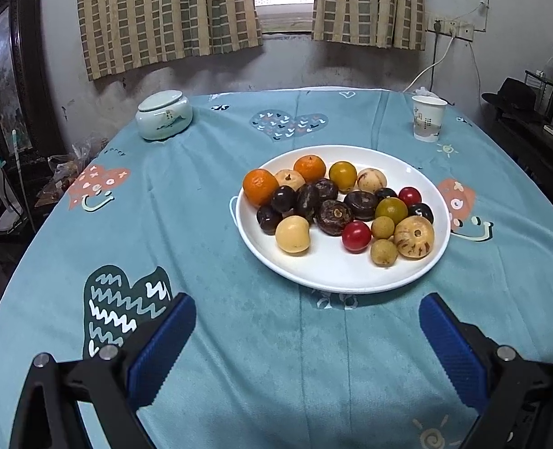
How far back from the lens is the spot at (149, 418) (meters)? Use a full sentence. The distance from the camera to the spot at (149, 418) is 0.179 meters.
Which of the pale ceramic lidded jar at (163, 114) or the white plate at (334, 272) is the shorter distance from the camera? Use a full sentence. The pale ceramic lidded jar at (163, 114) and the white plate at (334, 272) differ in depth, and the closer of them is the white plate.
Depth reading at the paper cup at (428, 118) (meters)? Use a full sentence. The distance from the camera to the paper cup at (428, 118) is 0.436 meters.
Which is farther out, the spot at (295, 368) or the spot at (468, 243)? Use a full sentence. Checking the spot at (295, 368) against the spot at (468, 243), the farther from the camera turns out to be the spot at (468, 243).
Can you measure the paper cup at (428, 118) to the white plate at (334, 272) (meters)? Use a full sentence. A straight line from the paper cup at (428, 118) to the white plate at (334, 272) would be 0.371 meters long.
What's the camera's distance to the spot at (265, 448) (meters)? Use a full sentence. The camera is separated from the spot at (265, 448) by 0.162 meters.
